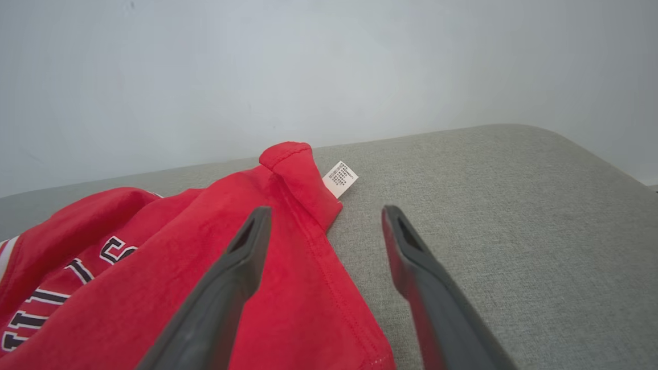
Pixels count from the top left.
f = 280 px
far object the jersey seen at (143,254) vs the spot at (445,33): spot at (445,33)
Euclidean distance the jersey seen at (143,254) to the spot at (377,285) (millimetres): 161
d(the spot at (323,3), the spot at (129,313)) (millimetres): 486
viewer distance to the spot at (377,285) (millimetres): 193
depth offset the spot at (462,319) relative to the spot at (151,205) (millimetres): -191
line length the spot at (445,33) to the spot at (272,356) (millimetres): 529
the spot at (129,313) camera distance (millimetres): 164
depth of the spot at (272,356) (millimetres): 157
